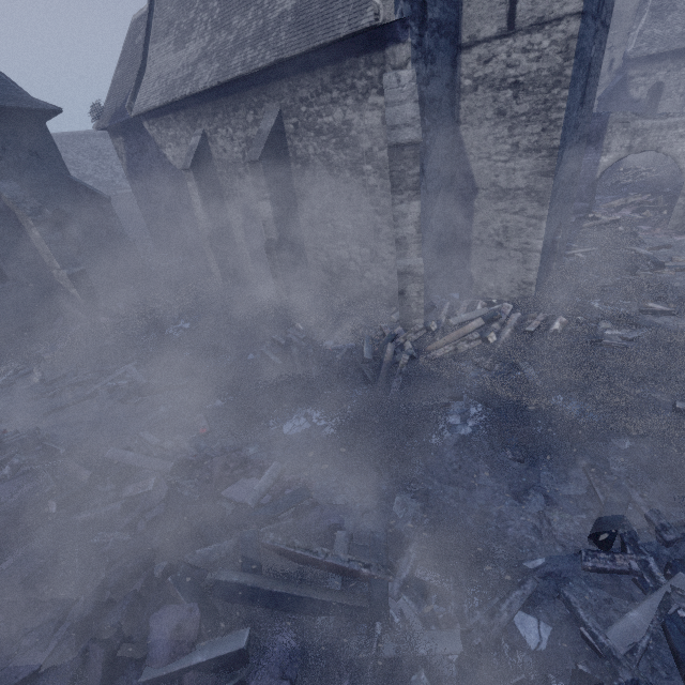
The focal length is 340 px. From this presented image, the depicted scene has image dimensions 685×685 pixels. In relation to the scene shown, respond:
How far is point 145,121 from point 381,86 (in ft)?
40.5

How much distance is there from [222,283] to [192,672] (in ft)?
42.3

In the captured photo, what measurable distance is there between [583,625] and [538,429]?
3.07 m

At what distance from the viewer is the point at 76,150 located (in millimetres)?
35906

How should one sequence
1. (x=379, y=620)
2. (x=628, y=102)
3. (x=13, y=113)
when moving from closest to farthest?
(x=379, y=620), (x=13, y=113), (x=628, y=102)

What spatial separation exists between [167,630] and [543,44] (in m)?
12.2

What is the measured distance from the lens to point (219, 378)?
8.54m

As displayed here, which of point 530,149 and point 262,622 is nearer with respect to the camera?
point 262,622

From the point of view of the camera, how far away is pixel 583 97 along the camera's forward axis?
28.7ft

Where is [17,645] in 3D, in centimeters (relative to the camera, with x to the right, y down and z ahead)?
(-377, 352, 398)

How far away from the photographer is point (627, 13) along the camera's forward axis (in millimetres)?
25203

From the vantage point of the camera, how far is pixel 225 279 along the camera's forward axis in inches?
580

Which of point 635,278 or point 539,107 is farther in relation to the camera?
point 635,278

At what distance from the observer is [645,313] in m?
8.97

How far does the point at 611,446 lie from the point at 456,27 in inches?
381

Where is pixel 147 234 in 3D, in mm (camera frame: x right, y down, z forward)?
(-16628, -9157, 29156)

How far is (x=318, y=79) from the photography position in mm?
8695

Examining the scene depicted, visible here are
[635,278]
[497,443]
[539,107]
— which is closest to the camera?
[497,443]

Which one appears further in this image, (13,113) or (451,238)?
(13,113)

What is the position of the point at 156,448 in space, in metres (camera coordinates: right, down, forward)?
(-3.84, 2.20, 7.09)

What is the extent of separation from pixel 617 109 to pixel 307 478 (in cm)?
3555

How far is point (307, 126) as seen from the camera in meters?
9.56

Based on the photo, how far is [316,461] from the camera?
6.29 meters
